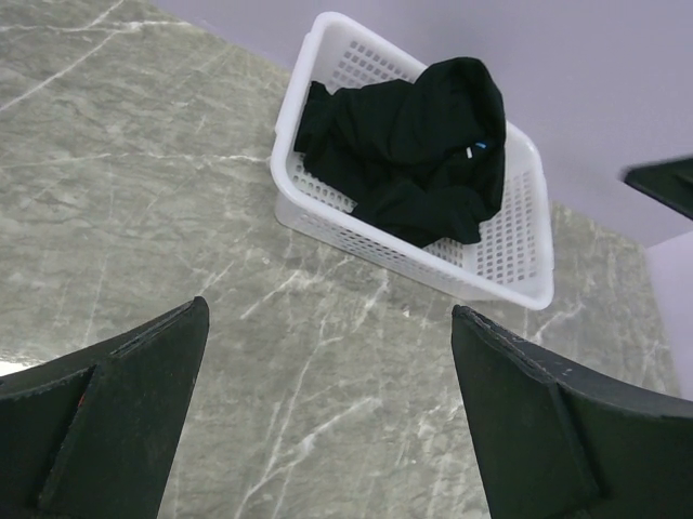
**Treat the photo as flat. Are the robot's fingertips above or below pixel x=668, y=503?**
above

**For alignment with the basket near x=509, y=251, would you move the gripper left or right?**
right

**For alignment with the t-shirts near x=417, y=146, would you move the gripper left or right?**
right

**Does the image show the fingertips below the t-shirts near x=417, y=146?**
yes

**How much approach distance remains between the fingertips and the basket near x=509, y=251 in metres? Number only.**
0.276

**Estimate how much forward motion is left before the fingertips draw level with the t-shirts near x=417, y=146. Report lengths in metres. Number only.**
0.314

